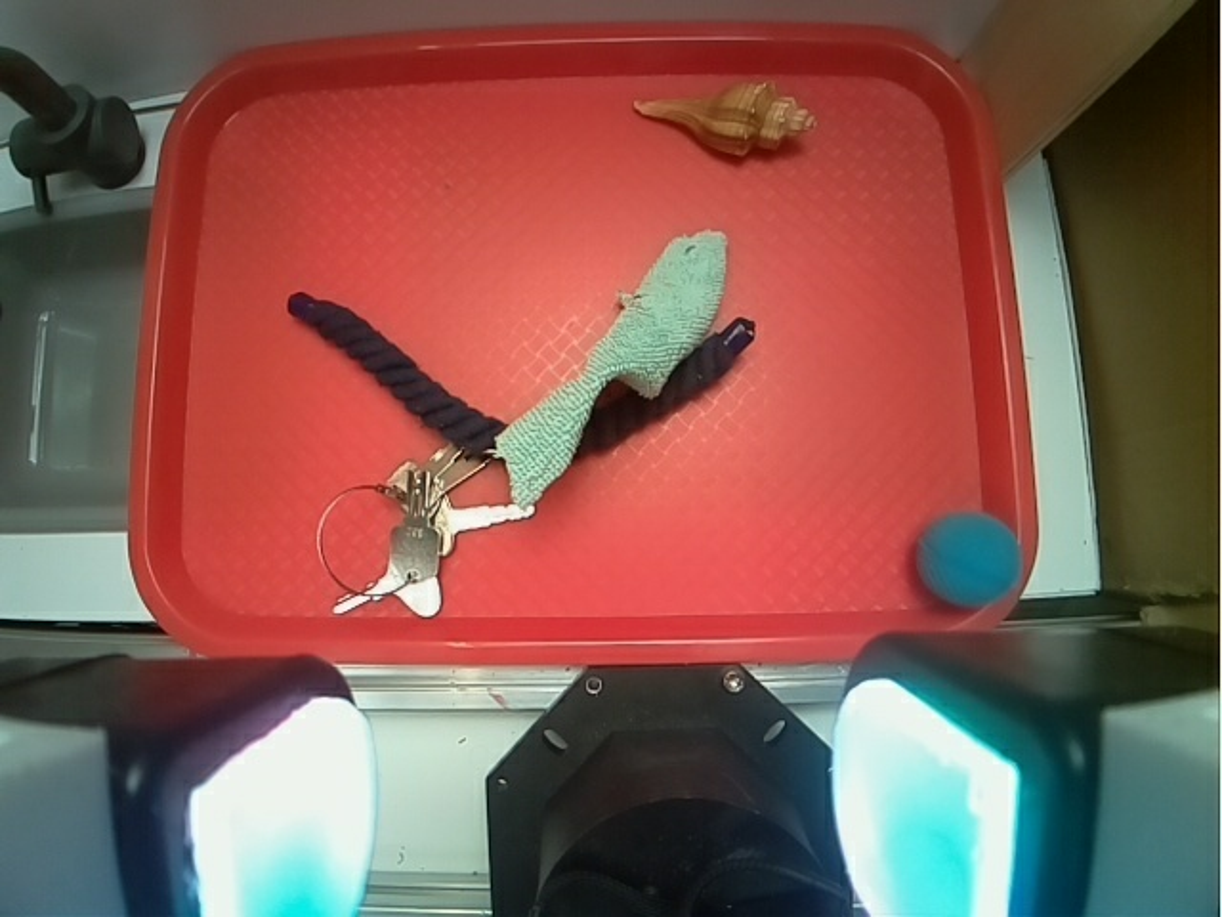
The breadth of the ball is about 42 mm.
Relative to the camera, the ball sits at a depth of 259 mm.
